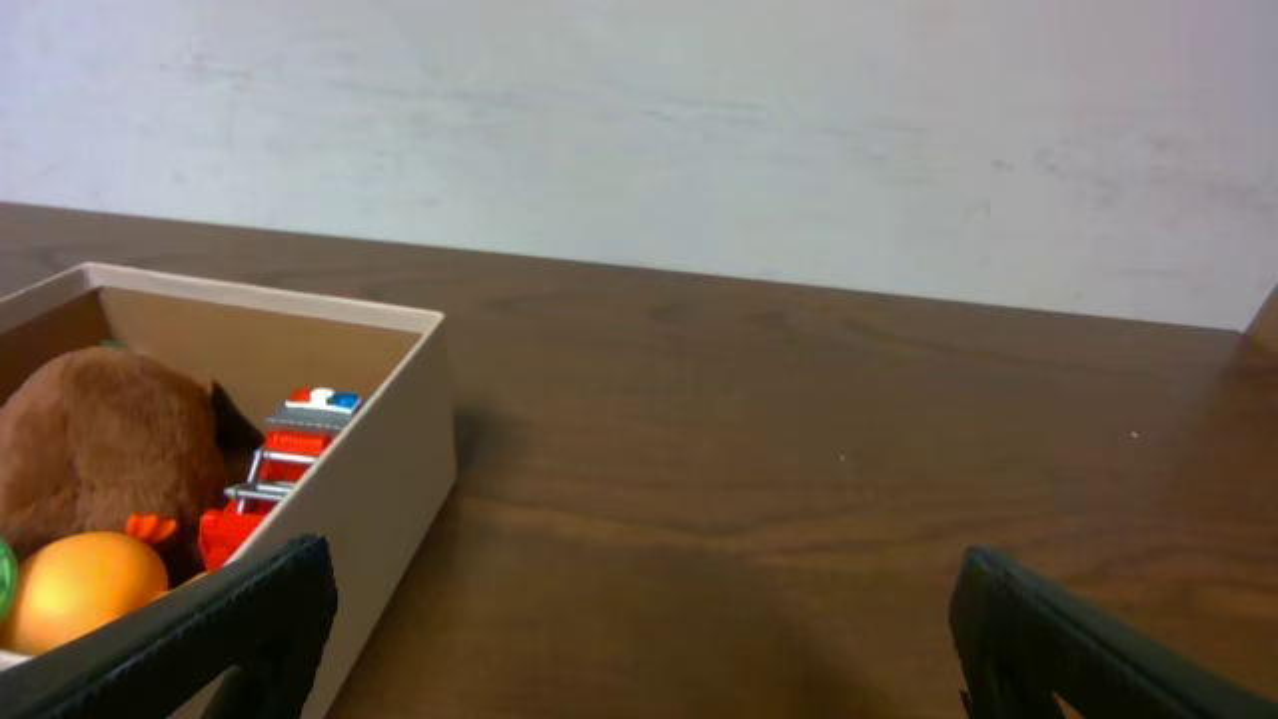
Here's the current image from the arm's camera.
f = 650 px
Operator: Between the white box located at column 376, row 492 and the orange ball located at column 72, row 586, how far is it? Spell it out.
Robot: ten centimetres
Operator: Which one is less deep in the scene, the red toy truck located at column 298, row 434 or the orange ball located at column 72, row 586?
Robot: the orange ball
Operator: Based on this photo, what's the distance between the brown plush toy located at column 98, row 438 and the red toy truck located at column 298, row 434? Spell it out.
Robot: seven centimetres
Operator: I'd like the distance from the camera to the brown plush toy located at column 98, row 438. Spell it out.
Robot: twenty-four centimetres
